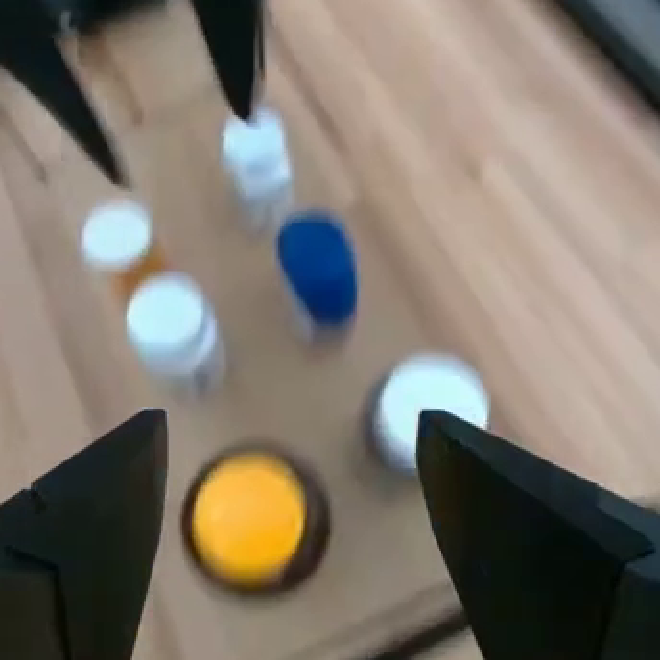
Input: Measuring horizontal pixel position from the image's left edge, is the yellow cap near (248, 520) farther from that edge than the white cap near (434, 380)?
Output: no
Input: Suppose the blue-capped bottle near (311, 242) is pushed on its left side, camera view. Does it slide toward the white cap near (434, 380)?
Output: yes
Input: If a gradient fades the image to black at its bottom edge, which of the yellow cap near (248, 520) or the white-capped bottle near (256, 162) would be dimmed more?
Output: the yellow cap
